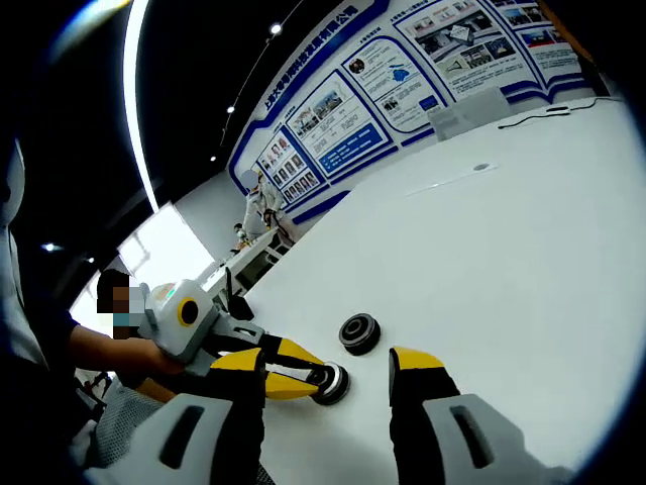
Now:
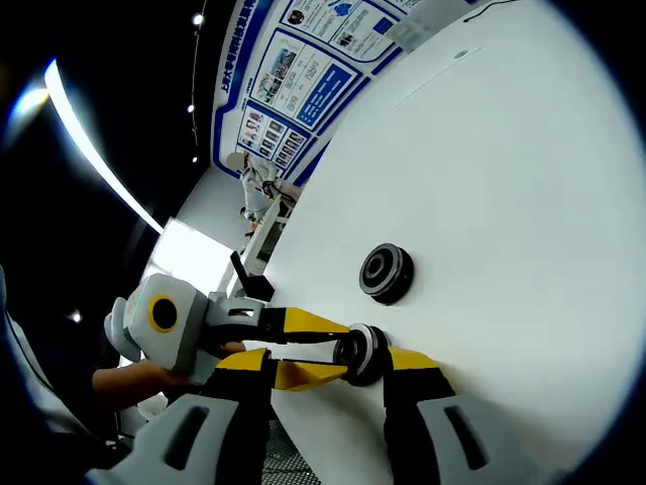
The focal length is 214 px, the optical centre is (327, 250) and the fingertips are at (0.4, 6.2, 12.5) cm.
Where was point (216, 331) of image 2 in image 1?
[220, 339]
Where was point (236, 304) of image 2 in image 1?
[242, 324]
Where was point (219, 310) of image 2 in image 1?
[226, 324]
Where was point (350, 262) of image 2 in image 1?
[328, 317]
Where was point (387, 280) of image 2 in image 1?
[359, 338]
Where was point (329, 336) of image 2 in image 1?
[308, 365]
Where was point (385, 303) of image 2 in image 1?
[353, 354]
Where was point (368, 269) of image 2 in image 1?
[348, 327]
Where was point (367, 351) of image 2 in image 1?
[333, 381]
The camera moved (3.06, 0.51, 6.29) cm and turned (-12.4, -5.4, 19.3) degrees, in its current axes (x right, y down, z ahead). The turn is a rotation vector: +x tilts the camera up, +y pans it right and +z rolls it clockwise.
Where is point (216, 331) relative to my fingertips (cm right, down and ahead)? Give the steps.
In image 1: (220, 339)
Lens distortion: too large to triangulate
Depth by eye ~ 14.6 cm
Right of the camera ~ -8.9 cm
Down from the camera ~ 6.6 cm
From the fingertips = (right, down, depth) - fingertips = (-8.9, 6.6, 14.6) - (0.4, 6.2, 12.5) = (-9.3, 0.4, 2.1) cm
Would the fingertips close on that exact spot? no
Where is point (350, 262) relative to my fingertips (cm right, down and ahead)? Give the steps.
In image 1: (328, 317)
Lens distortion: too large to triangulate
Depth by eye ~ 22.9 cm
Right of the camera = (x - centre x) * depth / focal length = (350 - 327) * 22.9 / 214 = 2.5 cm
Down from the camera = (y - centre y) * depth / focal length = (262 - 250) * 22.9 / 214 = 1.3 cm
From the fingertips = (right, down, depth) - fingertips = (2.5, 1.3, 22.9) - (0.4, 6.2, 12.5) = (2.1, -4.9, 10.4) cm
Would the fingertips close on that exact spot? no
